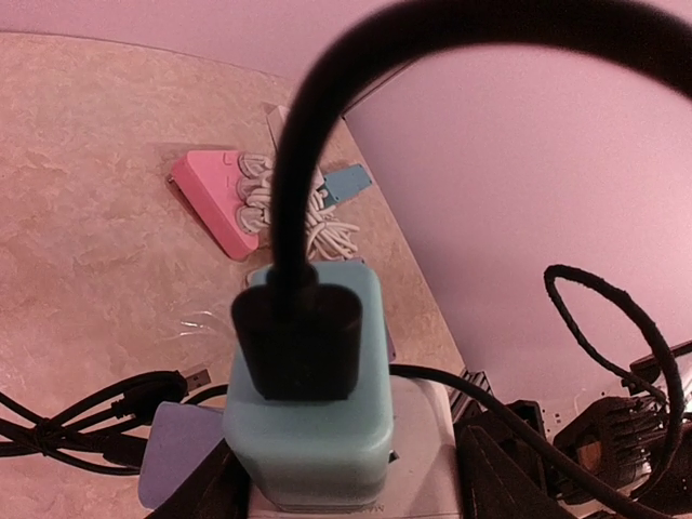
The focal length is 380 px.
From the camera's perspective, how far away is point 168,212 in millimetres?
387

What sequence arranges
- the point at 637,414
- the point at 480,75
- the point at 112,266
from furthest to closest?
the point at 480,75 → the point at 112,266 → the point at 637,414

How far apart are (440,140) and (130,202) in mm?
670

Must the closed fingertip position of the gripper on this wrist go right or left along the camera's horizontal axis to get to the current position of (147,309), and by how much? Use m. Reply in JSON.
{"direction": "left", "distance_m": 0.190}

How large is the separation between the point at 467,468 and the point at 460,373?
2.382 ft

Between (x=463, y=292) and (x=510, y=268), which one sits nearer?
(x=510, y=268)

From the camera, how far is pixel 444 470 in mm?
83

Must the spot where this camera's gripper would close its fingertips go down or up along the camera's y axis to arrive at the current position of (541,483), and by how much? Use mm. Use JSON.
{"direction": "down", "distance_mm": 65}

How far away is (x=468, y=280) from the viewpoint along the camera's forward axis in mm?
831

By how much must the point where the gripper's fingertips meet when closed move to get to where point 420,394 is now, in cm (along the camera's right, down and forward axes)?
(1.9, -1.3, 0.9)

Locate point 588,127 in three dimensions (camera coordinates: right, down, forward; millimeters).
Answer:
(490, -270, 637)

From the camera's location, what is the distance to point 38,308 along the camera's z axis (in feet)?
0.80

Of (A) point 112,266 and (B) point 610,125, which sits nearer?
(A) point 112,266

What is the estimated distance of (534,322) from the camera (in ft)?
2.50

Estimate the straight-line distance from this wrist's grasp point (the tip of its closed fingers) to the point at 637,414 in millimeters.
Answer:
104

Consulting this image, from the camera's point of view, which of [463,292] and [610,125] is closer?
[610,125]

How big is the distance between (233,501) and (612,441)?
0.400ft

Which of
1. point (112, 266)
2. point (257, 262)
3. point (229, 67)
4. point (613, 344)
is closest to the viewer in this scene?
point (112, 266)

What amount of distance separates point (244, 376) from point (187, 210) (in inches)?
15.37

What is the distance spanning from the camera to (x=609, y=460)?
100mm

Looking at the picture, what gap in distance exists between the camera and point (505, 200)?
0.76 metres

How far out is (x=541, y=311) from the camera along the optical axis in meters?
0.75

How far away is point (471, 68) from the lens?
0.74 metres

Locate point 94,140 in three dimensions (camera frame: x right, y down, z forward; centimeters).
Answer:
(-27.5, -13.1, 34.0)

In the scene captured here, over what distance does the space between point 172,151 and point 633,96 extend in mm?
828

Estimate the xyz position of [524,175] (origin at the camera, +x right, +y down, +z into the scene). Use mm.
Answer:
(372, -177, 729)

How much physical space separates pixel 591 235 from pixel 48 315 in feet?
2.83
